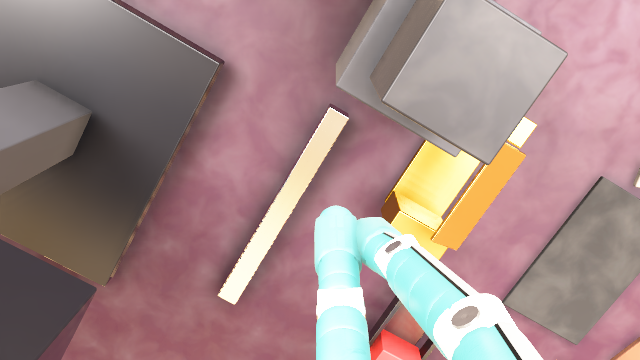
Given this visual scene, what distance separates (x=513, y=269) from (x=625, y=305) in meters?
0.16

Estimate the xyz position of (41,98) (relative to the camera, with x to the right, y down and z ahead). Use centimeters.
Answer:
(-29.2, -8.5, 56.3)

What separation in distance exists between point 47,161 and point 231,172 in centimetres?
20.1

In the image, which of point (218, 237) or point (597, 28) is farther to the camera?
point (218, 237)

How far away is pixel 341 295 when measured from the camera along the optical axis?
0.499 feet

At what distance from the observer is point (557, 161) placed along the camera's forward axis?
639 millimetres

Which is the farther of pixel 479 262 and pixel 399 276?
pixel 479 262

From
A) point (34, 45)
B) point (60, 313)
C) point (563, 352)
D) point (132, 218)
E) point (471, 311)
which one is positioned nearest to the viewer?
point (471, 311)

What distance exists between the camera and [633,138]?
2.062 feet

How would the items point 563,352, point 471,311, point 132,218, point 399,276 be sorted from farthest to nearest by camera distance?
point 563,352 > point 132,218 > point 399,276 > point 471,311

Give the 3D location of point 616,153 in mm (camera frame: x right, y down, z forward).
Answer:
(350, -31, 634)

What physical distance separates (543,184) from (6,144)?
56.9 centimetres

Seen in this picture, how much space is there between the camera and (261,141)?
2.107ft

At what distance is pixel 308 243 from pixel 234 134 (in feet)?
0.54

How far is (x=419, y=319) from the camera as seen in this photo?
0.12 meters

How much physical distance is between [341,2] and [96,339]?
546 mm

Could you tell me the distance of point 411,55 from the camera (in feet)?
1.03

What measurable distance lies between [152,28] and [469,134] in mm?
392

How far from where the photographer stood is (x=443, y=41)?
0.31m

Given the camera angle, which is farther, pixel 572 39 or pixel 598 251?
pixel 598 251

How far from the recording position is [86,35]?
22.88 inches

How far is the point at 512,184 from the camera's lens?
2.131ft

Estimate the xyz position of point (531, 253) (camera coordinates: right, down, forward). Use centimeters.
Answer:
(26.6, 9.2, 67.6)
